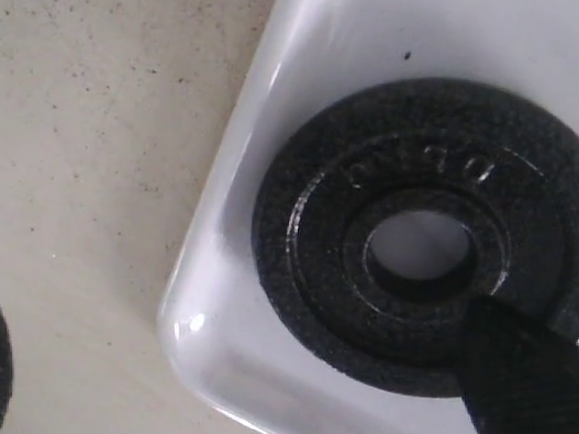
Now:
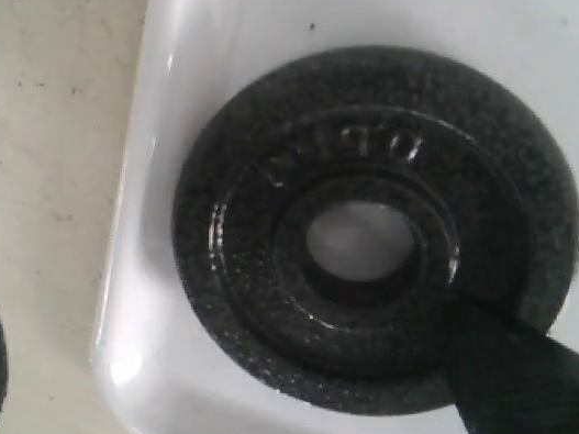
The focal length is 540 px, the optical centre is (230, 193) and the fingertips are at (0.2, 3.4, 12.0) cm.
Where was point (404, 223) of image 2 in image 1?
[465, 234]
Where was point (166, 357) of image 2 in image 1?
[223, 321]
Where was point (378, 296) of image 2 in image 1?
[430, 293]
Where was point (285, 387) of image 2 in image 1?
[333, 361]
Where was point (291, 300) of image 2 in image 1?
[352, 287]
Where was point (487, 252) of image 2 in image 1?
[534, 267]
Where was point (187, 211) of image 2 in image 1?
[273, 199]
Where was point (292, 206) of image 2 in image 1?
[368, 207]
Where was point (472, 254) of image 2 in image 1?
[521, 268]
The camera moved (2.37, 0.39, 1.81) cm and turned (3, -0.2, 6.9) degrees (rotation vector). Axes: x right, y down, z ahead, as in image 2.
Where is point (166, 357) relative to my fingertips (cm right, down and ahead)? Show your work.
In image 1: (223, 321)
Lens distortion: small
Corrected for the turn = (223, 321) rotated by (-3, 0.2, -6.9) degrees = (242, 351)
Shift in x = 242 - 166 = 76 px
Pixels from centre = 242 - 230 = 12 px
Depth = (focal length * move right - pixels from centre * move ahead) / shift = (540 * 2.37 - 12 * 1.81) / 76 = (1279.8 - 21.72) / 76 = 1258.08 / 76 = 16.6 cm
Right of the camera = (x - centre x) * depth / focal length = (166 - 230) * 16.6 / 540 = -2.0 cm
Down from the camera = (y - centre y) * depth / focal length = (357 - 193) * 16.6 / 540 = 5.0 cm
From the fingertips = (right, down, depth) - fingertips = (-2.0, 5.0, 16.6) - (0.2, 3.4, 12.0) = (-2.2, 1.6, 4.6) cm
Between the fingers? no
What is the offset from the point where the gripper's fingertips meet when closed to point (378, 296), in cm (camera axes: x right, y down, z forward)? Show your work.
In image 1: (430, 293)
Lens distortion: small
Corrected for the turn = (430, 293) rotated by (-3, 0.2, -6.9) degrees = (447, 297)
Shift in x = 447 - 378 = 69 px
Pixels from centre = 447 - 230 = 217 px
Depth = (focal length * move right - pixels from centre * move ahead) / shift = (540 * 2.37 - 217 * 1.81) / 69 = (1279.8 - 392.77) / 69 = 887.03 / 69 = 12.9 cm
Right of the camera = (x - centre x) * depth / focal length = (378 - 230) * 12.9 / 540 = 3.5 cm
Down from the camera = (y - centre y) * depth / focal length = (296 - 193) * 12.9 / 540 = 2.5 cm
From the fingertips = (right, down, depth) - fingertips = (3.5, 2.5, 12.9) - (0.2, 3.4, 12.0) = (3.3, -0.9, 0.9) cm
Between the fingers? maybe
